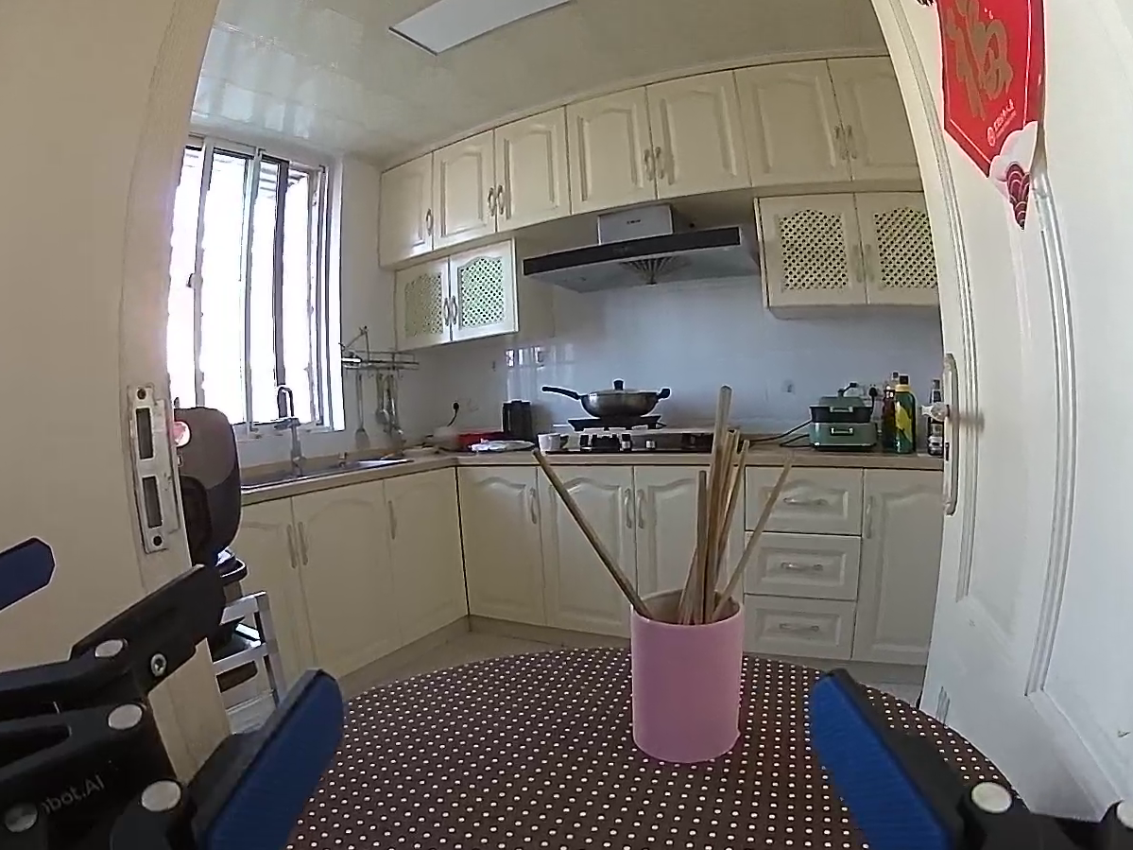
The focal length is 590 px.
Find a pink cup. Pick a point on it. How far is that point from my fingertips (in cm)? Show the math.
Where the fingertips would meet: at (579, 670), depth ≈ 12.9 cm
Pink cup: at (689, 670), depth ≈ 34.7 cm
Forward = object depth - fingertip depth = 34.7 - 12.9 = 21.8 cm
Right of the fingertips ≈ 7.0 cm
Down from the fingertips ≈ 6.3 cm
Straight-line distance = sqrt(forward^2 + right^2 + down^2) = sqrt(21.8^2 + 7.0^2 + 6.3^2) = 23.7 cm
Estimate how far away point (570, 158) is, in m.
1.985
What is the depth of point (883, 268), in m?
1.644
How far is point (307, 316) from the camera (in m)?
2.289
